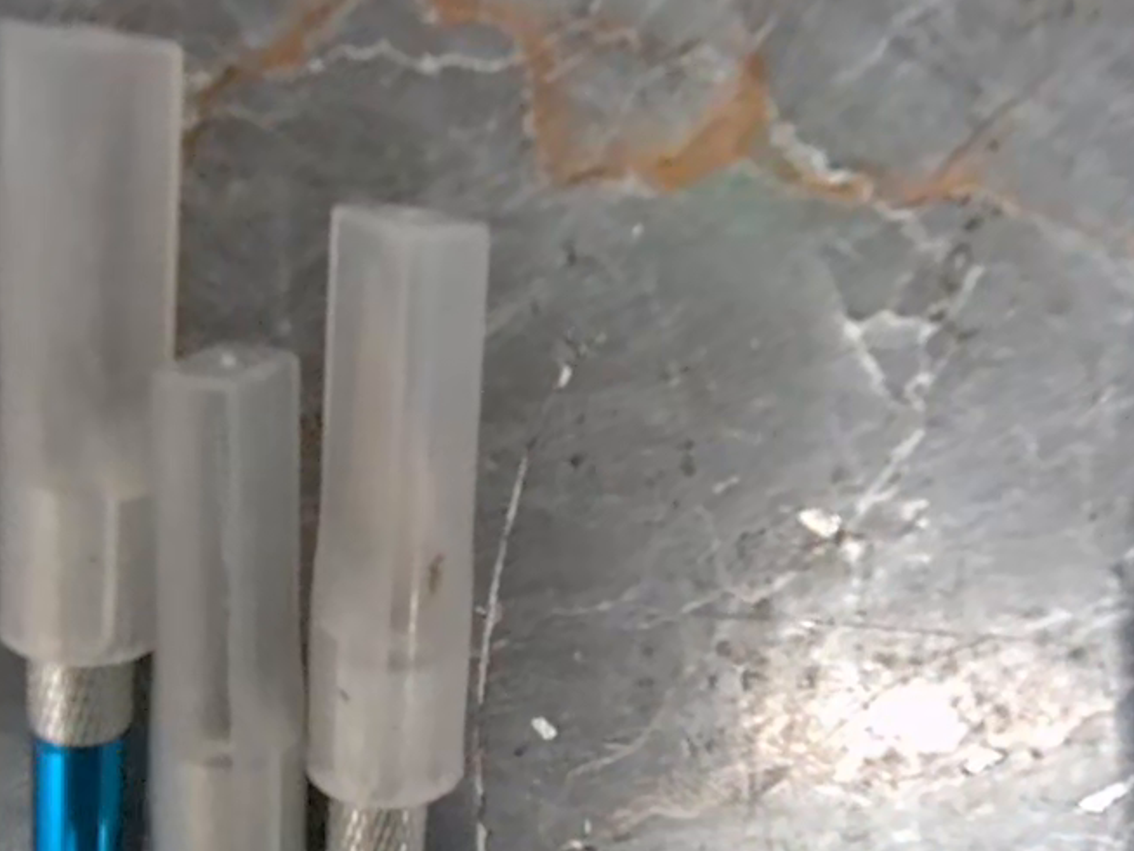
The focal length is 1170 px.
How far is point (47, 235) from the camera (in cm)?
7.7
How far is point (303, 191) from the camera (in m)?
0.083
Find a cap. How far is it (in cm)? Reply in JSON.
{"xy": [233, 744], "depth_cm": 9.4}
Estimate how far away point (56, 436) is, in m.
0.080
